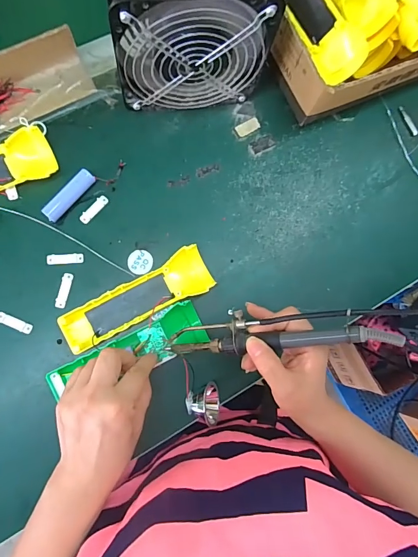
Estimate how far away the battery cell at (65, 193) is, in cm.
40.2
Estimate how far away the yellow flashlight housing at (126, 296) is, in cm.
39.4
